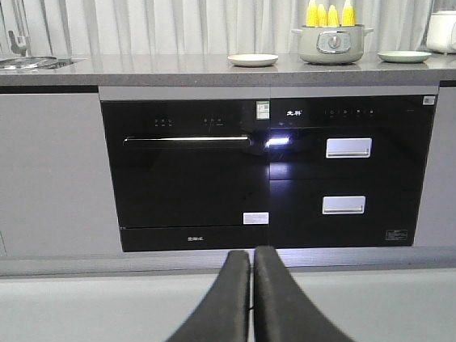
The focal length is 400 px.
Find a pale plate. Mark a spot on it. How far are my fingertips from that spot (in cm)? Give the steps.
Where the fingertips would meet: at (248, 276), depth: about 12.0 cm
Pale plate: at (252, 59), depth: about 156.4 cm
Ahead = object depth - fingertip depth = 156.4 - 12.0 = 144.4 cm
Right of the fingertips: about 1.9 cm
Down from the fingertips: about -48.8 cm
Total distance = sqrt(ahead^2 + right^2 + down^2) = sqrt(144.4^2 + 1.9^2 + (-48.8)^2) = 152.4 cm
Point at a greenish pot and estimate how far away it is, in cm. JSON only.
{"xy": [331, 44], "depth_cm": 141.1}
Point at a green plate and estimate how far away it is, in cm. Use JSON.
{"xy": [403, 56], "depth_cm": 147.4}
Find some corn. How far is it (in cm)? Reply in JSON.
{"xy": [330, 14], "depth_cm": 157.2}
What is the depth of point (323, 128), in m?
1.435
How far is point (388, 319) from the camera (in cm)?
139.9
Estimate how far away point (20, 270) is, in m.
1.637
